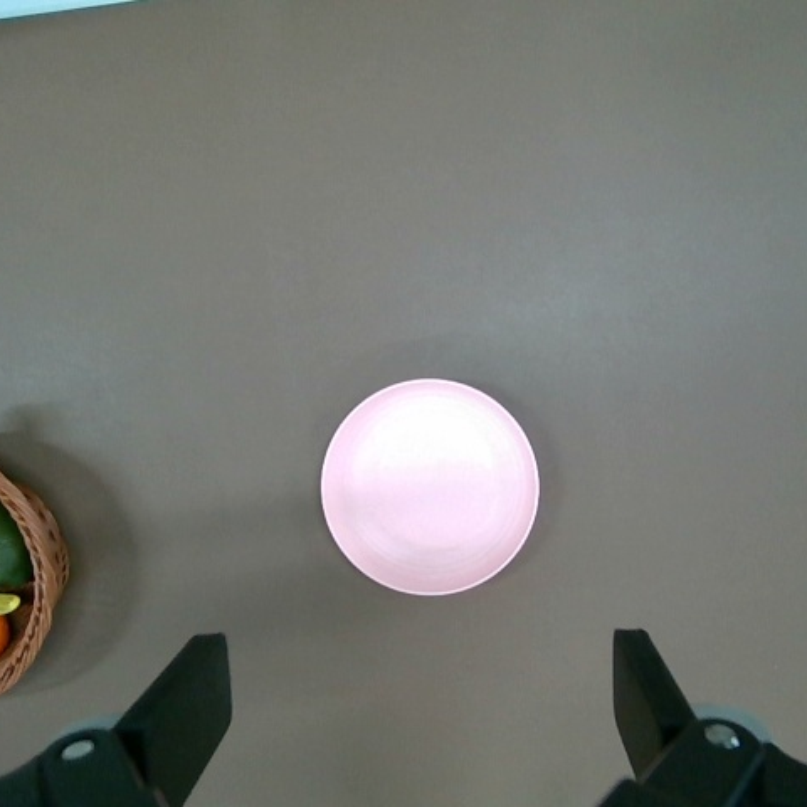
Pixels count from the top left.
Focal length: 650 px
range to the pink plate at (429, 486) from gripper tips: 441 millimeters
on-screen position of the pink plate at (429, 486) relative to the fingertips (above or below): above
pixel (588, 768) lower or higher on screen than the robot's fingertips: lower
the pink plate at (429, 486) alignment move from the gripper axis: left 18 millimeters and down 66 millimeters
